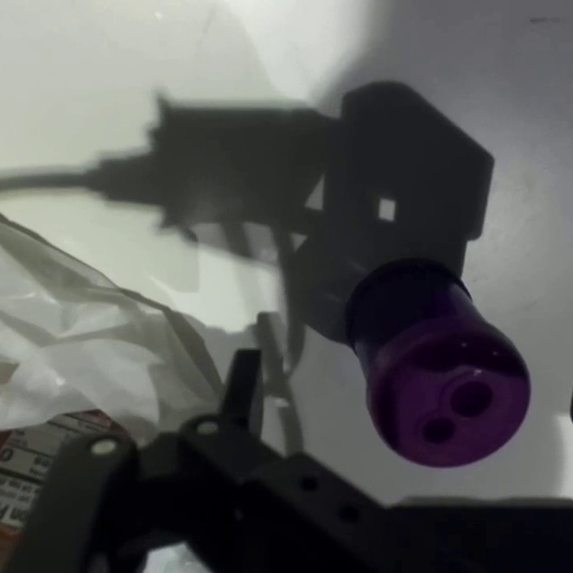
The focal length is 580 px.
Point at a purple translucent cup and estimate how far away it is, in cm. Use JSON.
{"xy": [444, 367], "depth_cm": 15.4}
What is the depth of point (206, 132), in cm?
18.1
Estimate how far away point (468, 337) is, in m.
0.15
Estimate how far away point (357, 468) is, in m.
0.24
